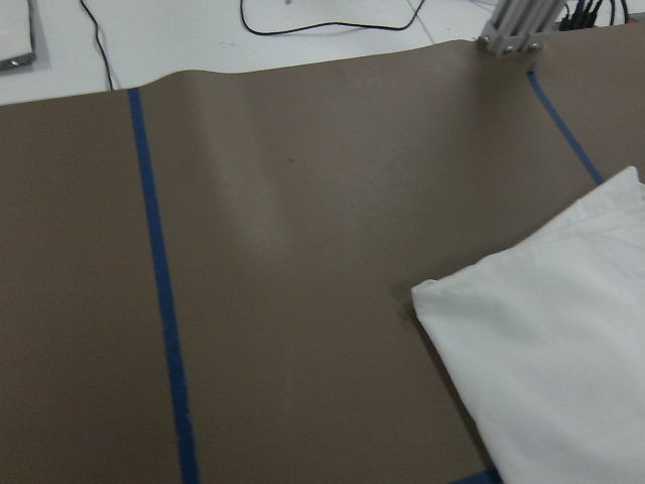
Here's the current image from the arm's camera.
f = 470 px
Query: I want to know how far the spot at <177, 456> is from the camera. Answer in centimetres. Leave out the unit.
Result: 29.1
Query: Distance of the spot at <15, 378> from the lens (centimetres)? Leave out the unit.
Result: 30.2
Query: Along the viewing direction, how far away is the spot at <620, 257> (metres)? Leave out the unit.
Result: 0.398
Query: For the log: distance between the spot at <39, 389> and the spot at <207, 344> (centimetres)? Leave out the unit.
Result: 10.8
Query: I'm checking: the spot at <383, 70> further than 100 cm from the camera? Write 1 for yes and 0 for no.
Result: 0
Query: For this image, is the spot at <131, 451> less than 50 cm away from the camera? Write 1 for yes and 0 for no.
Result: 1
